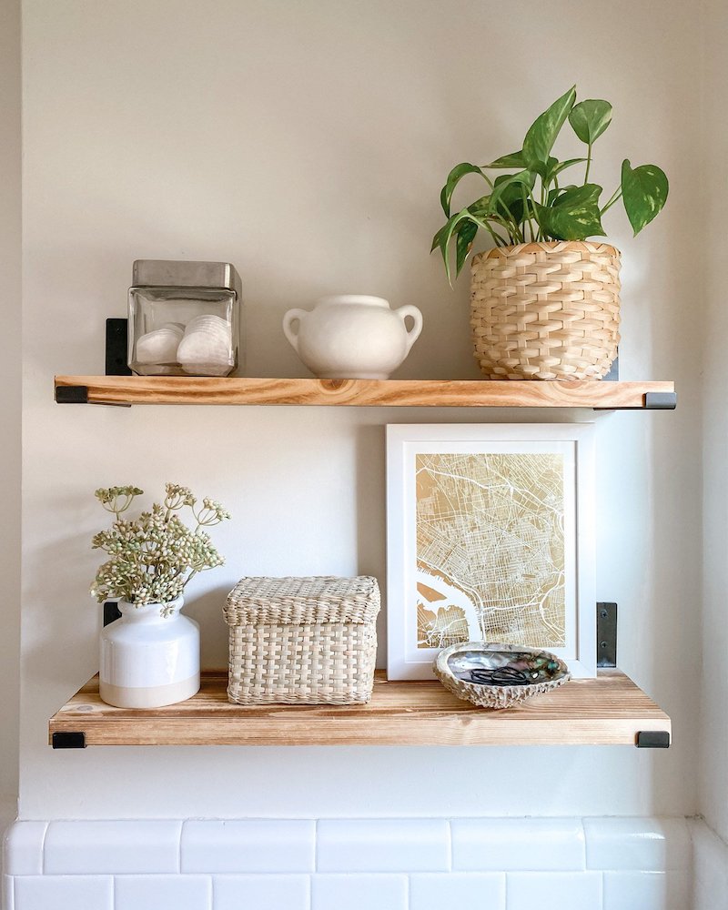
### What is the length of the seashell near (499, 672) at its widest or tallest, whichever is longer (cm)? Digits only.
14.3

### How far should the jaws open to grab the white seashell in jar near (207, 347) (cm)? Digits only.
5.3

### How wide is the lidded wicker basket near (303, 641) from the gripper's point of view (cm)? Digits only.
15.0

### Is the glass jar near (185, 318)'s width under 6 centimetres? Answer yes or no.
no

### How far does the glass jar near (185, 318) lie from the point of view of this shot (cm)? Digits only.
111.6

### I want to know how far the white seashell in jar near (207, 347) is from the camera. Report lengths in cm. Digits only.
109.0

